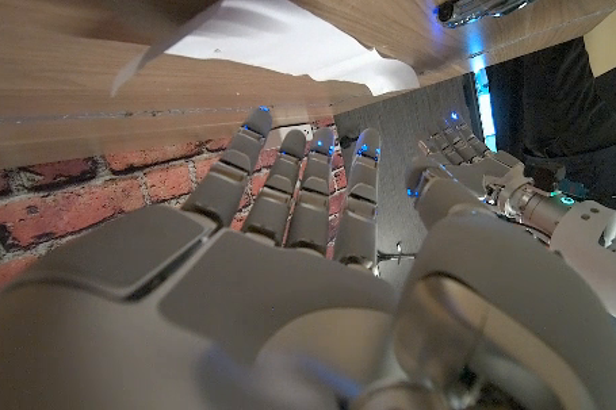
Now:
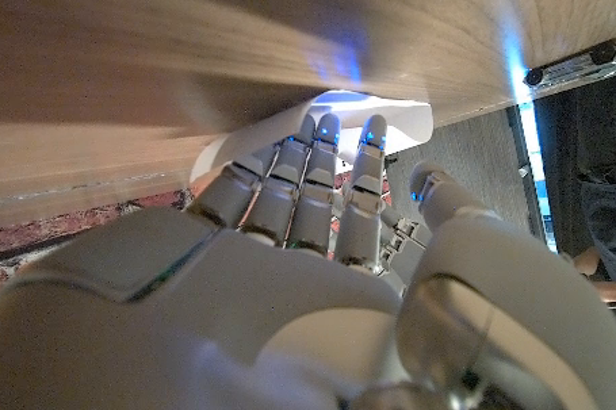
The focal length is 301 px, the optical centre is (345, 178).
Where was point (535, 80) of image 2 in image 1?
[446, 16]
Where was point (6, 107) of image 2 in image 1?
out of view
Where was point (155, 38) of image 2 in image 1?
out of view
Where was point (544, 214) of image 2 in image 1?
hidden
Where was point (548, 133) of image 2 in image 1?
[500, 110]
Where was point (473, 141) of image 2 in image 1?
[431, 117]
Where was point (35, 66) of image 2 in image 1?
out of view
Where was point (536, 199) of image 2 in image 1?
hidden
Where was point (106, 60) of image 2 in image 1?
out of view
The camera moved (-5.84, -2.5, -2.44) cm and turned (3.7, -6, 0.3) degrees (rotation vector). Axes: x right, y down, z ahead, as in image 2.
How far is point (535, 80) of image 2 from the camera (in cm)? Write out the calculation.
Match in image 1: (446, 16)
Lens distortion: small, but non-square pixels can throw off triangulation
Estimated depth: about 25.5 cm
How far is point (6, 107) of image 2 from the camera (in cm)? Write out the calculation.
Match in image 1: out of view, so can't triangulate
Estimated depth: about 8.1 cm
